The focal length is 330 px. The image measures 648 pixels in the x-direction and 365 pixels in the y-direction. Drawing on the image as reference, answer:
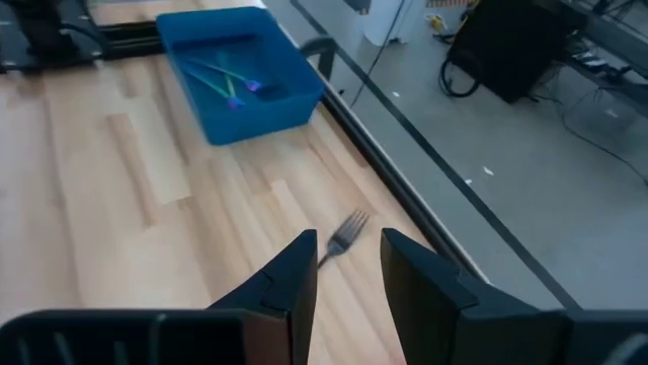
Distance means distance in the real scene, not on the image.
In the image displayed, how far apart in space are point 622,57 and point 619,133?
1.721ft

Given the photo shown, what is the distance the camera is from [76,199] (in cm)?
38.4

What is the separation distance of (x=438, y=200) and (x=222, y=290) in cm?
141.0

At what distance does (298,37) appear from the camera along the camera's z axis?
2251 mm

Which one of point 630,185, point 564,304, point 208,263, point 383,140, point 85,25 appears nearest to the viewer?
point 208,263

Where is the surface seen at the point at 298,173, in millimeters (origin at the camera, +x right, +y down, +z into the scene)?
(-33, -15, 469)

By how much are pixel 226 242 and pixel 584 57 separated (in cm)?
273.2

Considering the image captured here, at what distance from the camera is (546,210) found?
1.679 meters

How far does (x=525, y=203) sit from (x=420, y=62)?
1.214m

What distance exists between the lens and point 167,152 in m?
0.448

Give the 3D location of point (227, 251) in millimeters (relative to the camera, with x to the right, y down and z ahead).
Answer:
(-109, 78, 380)

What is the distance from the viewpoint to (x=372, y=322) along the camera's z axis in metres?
0.362

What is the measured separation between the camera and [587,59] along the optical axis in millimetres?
2168

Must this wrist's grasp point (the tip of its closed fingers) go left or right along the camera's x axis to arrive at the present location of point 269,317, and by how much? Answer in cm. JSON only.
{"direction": "left", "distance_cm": 1.8}

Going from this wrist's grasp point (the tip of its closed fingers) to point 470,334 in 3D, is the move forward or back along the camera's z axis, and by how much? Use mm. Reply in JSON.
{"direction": "back", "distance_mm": 53}

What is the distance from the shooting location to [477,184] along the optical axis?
1705 millimetres

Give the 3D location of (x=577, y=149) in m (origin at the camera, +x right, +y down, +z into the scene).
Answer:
(1.612, -0.220, 2.044)

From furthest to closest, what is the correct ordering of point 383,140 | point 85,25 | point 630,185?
point 630,185, point 383,140, point 85,25

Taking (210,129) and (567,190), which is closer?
(210,129)

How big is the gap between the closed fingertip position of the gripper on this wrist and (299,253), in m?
0.030

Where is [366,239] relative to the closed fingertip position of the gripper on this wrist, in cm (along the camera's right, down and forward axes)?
(4.7, 5.3, 31.5)

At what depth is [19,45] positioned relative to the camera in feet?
1.588

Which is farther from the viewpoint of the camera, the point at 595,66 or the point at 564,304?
the point at 595,66

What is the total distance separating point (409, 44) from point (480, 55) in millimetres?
537

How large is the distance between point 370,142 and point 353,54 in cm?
192.5

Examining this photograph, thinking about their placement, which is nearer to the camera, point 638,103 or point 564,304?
point 564,304

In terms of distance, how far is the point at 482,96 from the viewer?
220.3cm
